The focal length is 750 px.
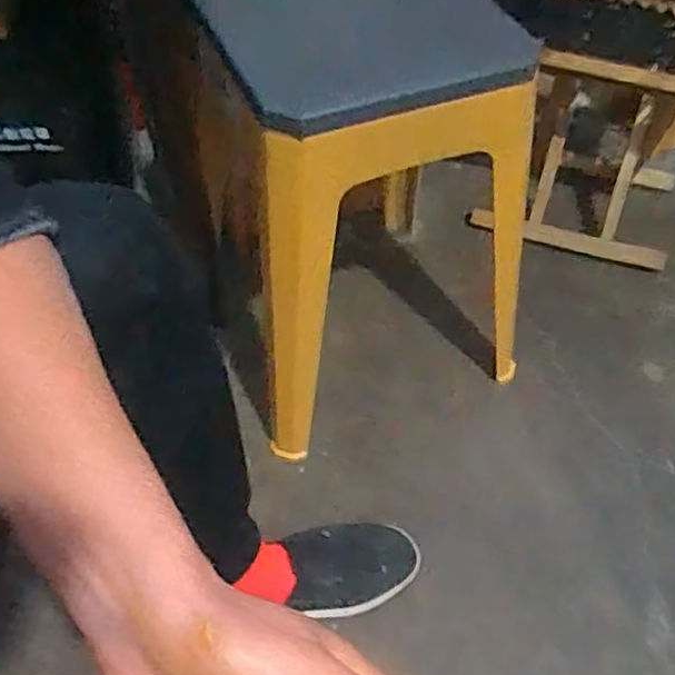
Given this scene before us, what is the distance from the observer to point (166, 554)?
0.328 meters

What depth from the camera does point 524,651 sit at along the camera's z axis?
2.677 ft

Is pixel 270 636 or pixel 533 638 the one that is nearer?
pixel 270 636

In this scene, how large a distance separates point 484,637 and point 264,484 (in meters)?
0.334

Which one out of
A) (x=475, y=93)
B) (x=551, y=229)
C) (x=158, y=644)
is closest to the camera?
(x=158, y=644)

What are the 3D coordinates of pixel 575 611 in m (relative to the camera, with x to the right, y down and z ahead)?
(0.277, 0.318, 0.843)

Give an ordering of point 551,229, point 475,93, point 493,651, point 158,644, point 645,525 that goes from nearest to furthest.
point 158,644
point 475,93
point 493,651
point 645,525
point 551,229

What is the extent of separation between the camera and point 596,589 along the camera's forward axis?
85.8 centimetres

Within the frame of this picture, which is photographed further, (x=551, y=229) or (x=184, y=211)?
(x=551, y=229)

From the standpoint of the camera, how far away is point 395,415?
101.9 centimetres

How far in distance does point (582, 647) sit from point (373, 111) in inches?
24.37

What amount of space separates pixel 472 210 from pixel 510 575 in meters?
0.647

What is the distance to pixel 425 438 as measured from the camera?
99.8cm

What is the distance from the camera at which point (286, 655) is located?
0.311 m

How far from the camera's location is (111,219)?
94.6cm

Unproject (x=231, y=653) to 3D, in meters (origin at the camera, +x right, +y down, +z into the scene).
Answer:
(-0.044, 0.132, 0.309)

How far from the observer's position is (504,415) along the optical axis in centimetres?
102.3

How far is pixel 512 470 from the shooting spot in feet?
3.159

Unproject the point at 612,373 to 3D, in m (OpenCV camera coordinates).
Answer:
(0.401, 0.052, 1.074)

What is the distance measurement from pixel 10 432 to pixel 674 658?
77.8 centimetres

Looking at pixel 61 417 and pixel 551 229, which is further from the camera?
pixel 551 229

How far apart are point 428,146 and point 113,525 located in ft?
1.701

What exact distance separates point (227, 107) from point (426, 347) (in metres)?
0.449
